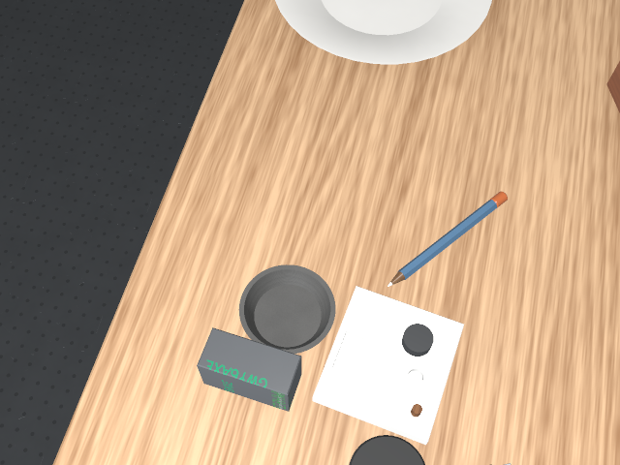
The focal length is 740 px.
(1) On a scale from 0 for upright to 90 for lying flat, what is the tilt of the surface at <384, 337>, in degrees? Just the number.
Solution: 90
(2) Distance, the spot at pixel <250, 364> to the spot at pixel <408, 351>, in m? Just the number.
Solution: 0.111
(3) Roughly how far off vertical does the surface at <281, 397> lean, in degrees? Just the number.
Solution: 1
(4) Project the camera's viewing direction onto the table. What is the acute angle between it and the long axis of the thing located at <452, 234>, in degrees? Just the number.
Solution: 50
